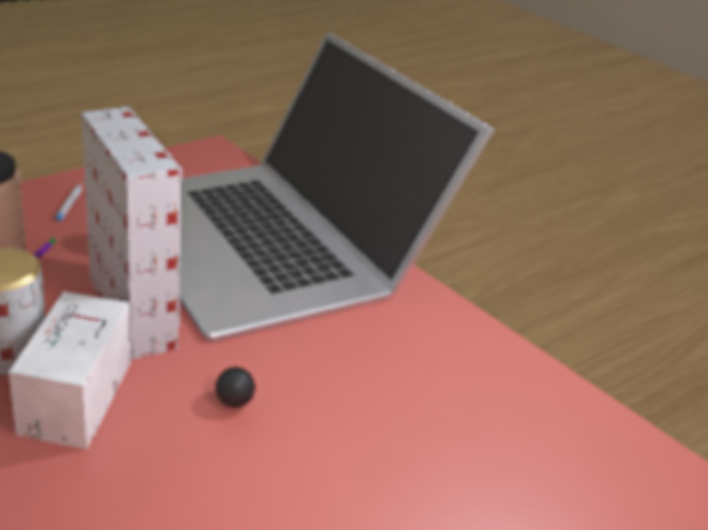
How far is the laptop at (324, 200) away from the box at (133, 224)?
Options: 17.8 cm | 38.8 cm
38.8 cm
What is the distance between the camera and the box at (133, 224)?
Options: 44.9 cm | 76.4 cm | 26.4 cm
76.4 cm
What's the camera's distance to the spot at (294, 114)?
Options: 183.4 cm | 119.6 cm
119.6 cm
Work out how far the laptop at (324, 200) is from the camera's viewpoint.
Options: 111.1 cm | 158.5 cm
111.1 cm
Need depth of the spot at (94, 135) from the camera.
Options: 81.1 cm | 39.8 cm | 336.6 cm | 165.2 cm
81.1 cm
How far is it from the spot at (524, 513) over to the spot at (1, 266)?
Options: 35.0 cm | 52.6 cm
52.6 cm
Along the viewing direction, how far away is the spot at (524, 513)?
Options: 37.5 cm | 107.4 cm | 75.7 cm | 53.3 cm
75.7 cm
